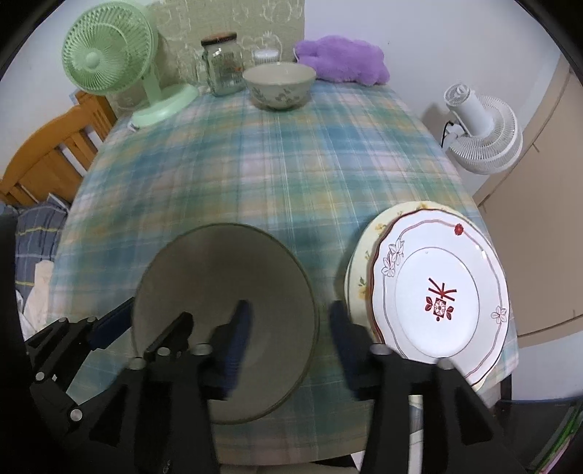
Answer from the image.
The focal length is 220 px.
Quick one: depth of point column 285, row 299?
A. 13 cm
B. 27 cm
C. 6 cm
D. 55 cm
A
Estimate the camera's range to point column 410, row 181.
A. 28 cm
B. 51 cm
A
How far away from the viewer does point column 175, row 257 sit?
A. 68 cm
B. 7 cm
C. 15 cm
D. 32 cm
C
